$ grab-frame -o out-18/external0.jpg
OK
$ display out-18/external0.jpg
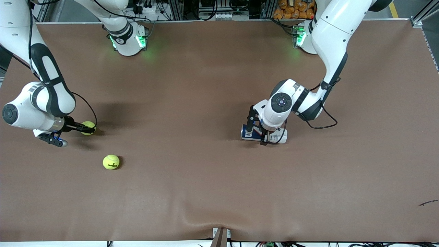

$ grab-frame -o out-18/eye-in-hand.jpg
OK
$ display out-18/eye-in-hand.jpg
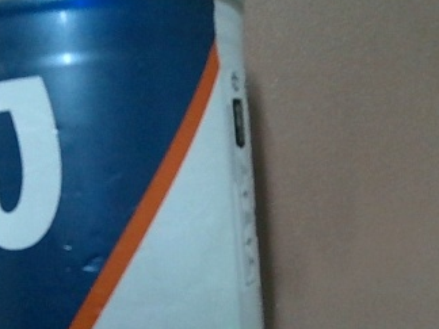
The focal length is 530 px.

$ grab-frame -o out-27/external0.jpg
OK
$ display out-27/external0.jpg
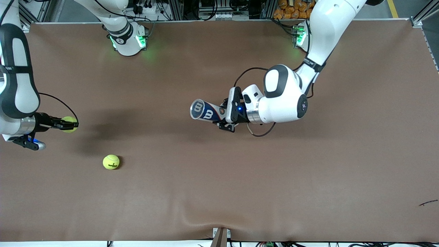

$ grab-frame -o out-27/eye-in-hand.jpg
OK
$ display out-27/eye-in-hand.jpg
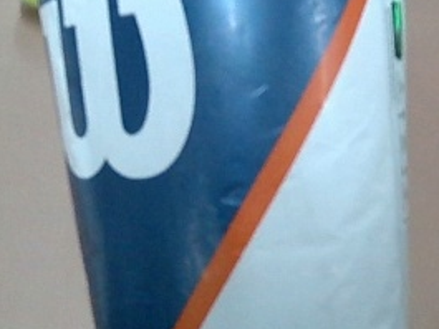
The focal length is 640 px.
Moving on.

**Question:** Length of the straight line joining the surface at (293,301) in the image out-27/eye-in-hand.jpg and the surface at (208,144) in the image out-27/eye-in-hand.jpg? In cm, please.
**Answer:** 3 cm

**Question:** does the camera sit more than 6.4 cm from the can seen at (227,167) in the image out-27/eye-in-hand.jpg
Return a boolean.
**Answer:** true

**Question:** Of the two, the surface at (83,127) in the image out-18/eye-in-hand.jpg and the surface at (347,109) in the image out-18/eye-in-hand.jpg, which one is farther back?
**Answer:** the surface at (347,109) in the image out-18/eye-in-hand.jpg

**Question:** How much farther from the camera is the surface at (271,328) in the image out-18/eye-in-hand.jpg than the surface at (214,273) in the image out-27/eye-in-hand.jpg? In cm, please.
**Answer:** 7 cm

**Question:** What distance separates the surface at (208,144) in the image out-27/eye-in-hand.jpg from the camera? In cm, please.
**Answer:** 10 cm

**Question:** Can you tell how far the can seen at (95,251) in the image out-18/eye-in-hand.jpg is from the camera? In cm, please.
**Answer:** 10 cm

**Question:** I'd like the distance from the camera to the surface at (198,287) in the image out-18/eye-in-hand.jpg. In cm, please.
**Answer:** 10 cm

